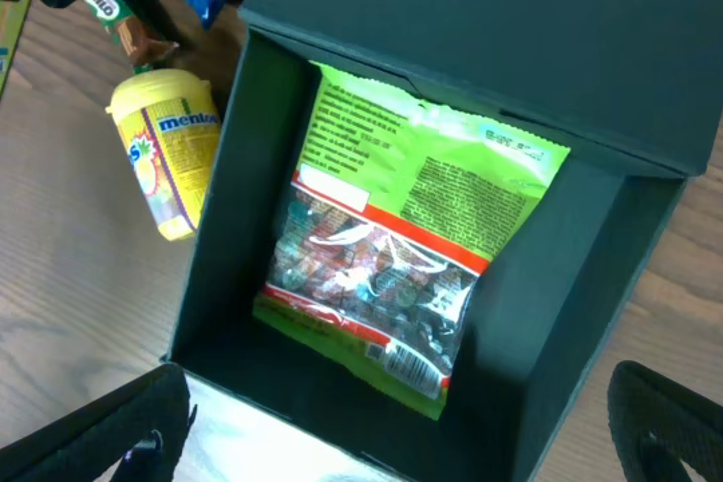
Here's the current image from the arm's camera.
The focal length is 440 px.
In this image, is the container at pixel x=162, y=109 less than 20 inches from the tips of the fingers?
[a] Yes
[b] No
a
